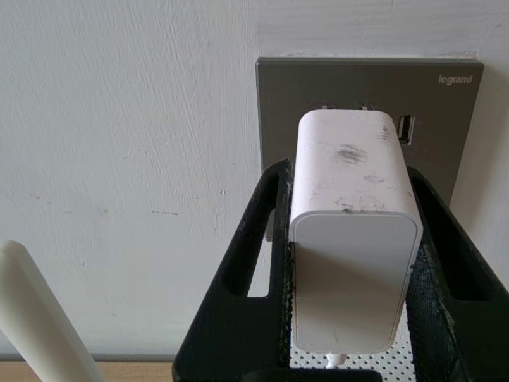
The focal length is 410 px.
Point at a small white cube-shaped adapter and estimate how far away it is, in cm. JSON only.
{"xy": [356, 224], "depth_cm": 9.1}
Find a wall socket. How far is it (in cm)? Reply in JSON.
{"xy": [421, 90], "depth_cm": 15.7}
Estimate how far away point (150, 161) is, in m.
0.181
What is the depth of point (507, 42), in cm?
15.2
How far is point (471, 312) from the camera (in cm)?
7.5
